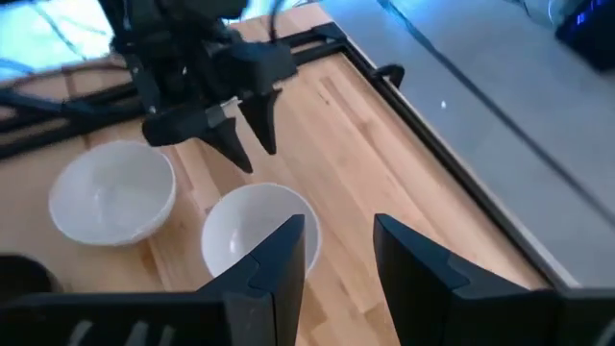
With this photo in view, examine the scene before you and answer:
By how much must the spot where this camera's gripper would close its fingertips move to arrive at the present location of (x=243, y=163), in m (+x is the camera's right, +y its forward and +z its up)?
(-0.091, 0.251, 0.029)

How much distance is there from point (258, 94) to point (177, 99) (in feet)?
1.10

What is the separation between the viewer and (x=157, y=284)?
42.5cm

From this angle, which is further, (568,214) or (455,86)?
(455,86)

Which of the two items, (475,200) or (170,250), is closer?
(170,250)

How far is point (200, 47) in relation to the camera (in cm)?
30.1

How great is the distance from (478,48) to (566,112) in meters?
0.74

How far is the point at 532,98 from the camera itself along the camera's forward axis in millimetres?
2085

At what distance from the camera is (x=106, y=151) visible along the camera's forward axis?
1.456ft

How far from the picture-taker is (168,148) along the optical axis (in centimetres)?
54.1

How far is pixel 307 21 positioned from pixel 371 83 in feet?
0.75

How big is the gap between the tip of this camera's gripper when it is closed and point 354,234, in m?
0.40

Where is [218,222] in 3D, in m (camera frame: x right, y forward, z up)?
(-0.127, 0.418, -0.066)

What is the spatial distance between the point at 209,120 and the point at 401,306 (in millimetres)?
263

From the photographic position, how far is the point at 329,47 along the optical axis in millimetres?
703

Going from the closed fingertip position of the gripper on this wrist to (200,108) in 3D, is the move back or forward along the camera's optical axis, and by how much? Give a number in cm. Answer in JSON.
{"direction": "forward", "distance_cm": 18.8}

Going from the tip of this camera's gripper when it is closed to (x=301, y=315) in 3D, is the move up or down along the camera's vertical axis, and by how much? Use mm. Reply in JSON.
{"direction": "down", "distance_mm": 176}

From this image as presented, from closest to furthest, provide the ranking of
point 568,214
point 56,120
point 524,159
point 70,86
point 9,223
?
1. point 9,223
2. point 56,120
3. point 70,86
4. point 568,214
5. point 524,159

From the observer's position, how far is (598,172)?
5.953 ft

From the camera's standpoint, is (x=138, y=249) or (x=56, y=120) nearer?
(x=138, y=249)

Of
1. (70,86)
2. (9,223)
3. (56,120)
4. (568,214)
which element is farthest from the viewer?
(568,214)

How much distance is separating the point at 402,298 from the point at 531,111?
95.54 inches

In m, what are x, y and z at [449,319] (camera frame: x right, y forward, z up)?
(0.026, 0.059, -0.028)

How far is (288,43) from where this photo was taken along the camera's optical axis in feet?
2.27

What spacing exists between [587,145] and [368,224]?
2.15 m

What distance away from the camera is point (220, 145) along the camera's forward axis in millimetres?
332

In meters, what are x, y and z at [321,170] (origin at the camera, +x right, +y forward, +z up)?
(0.014, 0.550, 0.005)
